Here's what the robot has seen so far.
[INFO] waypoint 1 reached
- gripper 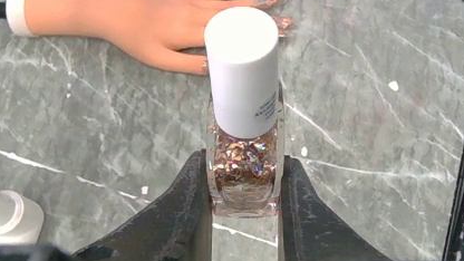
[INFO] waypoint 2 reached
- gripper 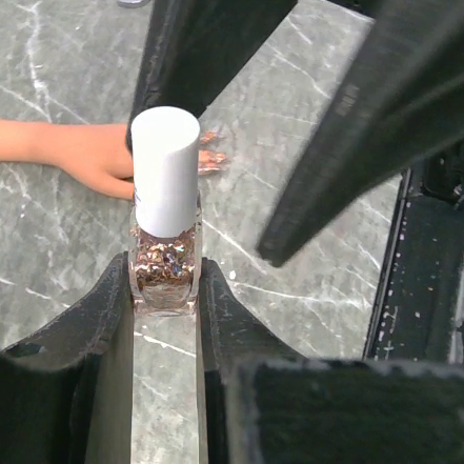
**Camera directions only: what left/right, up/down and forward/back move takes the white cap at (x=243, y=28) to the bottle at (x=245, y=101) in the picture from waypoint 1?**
0.0 centimeters right / 1.5 centimeters down / 0.5 centimeters forward

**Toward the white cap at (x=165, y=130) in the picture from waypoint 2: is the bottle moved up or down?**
Up

